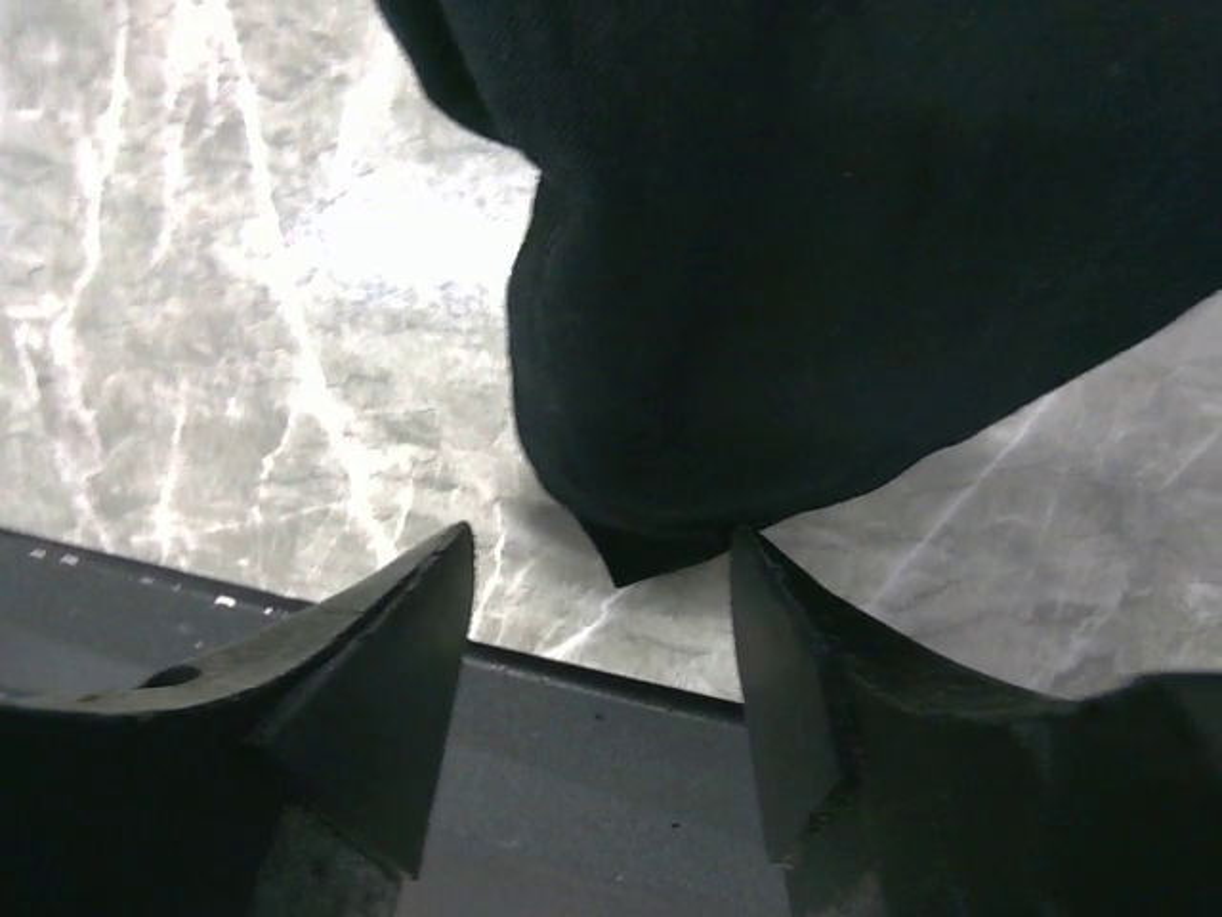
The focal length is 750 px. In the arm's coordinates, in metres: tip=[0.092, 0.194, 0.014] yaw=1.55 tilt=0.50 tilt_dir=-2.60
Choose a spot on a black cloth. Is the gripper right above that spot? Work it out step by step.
Black cloth: pixel (837, 230)
Where the gripper would land: (606, 536)
Offset right in the picture ≈ 0.038 m
Offset up in the picture ≈ 0.064 m
Picture right, in the arm's axes = (cos(yaw), sin(yaw)) = (cos(1.55), sin(1.55)) = (0.021, 1.000)
Picture up, in the arm's axes = (-sin(yaw), cos(yaw)) = (-1.000, 0.021)
Move = offset right × picture right + offset up × picture up = 0.038 × (0.021, 1.000) + 0.064 × (-1.000, 0.021) = (-0.063, 0.039) m
New position = tip + move = (0.092, 0.194) + (-0.063, 0.039) = (0.029, 0.233) m
Distance to move = √((-0.063)² + 0.039²) = 0.074 m
Lined up (within 0.02 m)? 0.074 ≥ 0.02, so no
